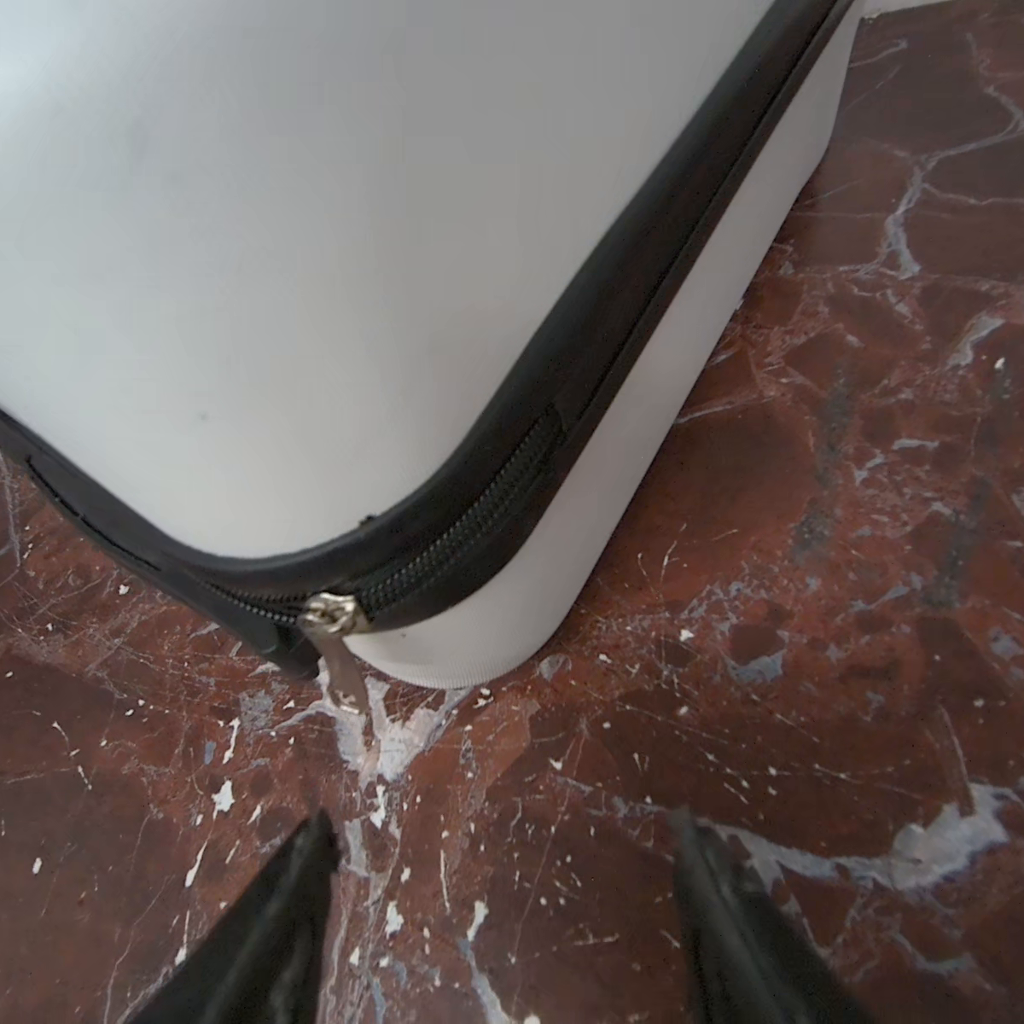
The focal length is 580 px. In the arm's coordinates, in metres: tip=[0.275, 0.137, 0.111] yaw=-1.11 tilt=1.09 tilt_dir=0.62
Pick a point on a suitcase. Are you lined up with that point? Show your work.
Suitcase: pixel (228, 223)
Where the gripper would land if lowered vertically: (587, 887)
Error right in the picture ≈ -0.011 m
Error up in the picture ≈ 0.058 m
Picture right, in the arm's axes = (cos(yaw), sin(yaw)) = (cos(-1.11), sin(-1.11)) = (0.445, -0.896)
Picture up, in the arm's axes = (-sin(yaw), cos(yaw)) = (0.896, 0.445)
Move = error right × picture right + error up × picture up = -0.011 × (0.445, -0.896) + 0.058 × (0.896, 0.445) = (0.047, 0.036) m
Target = tip + move = (0.275, 0.137) + (0.047, 0.036) = (0.322, 0.173) m
Distance to move = √(0.047² + 0.036²) = 0.059 m
Lined up (within 0.02 m)? 0.059 ≥ 0.02, so no
